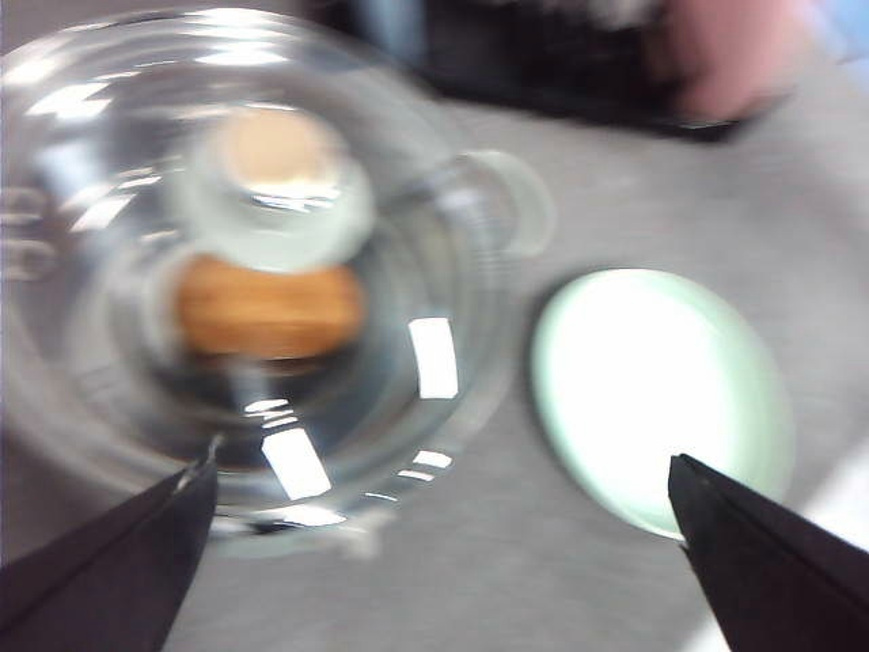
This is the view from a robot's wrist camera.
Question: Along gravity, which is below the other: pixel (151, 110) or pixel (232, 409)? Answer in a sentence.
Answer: Of pixel (151, 110) and pixel (232, 409), pixel (232, 409) is lower.

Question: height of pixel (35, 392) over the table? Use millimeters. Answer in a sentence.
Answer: Measured up from the table, pixel (35, 392) is at 134 mm.

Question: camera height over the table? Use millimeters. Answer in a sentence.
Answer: The camera is 391 mm above the table.

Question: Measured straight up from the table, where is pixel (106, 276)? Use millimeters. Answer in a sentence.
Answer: Relative to the table, the height of pixel (106, 276) is 45 mm.

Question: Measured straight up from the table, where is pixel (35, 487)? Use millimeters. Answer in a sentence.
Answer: Pixel (35, 487) is 0 mm above the table.

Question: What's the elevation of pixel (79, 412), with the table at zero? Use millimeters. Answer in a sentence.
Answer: Pixel (79, 412) is 128 mm above the table.

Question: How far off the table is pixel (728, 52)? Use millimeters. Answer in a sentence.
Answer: Measured up from the table, pixel (728, 52) is at 101 mm.

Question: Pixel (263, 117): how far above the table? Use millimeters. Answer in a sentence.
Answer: Pixel (263, 117) is 196 mm above the table.

